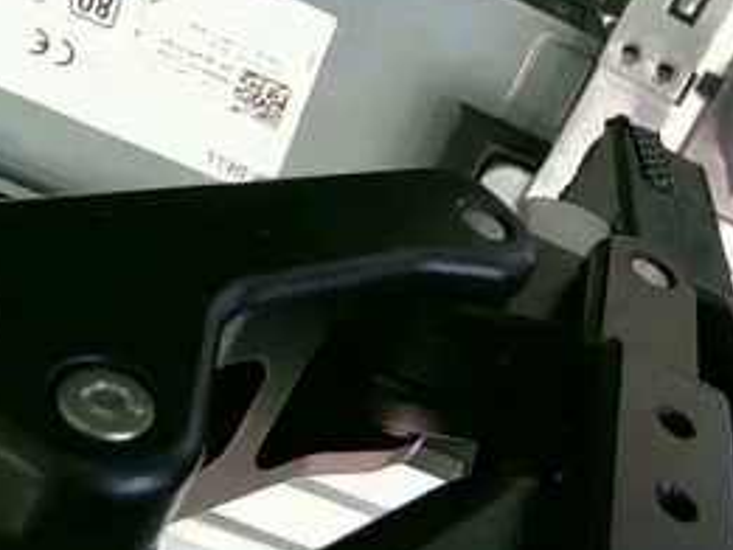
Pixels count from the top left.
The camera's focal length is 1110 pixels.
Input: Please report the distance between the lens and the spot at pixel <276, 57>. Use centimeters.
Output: 21.5 cm.
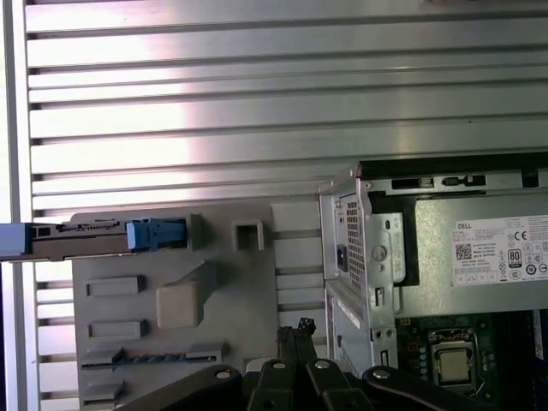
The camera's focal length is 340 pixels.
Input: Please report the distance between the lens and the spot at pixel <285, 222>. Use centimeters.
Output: 37.5 cm.
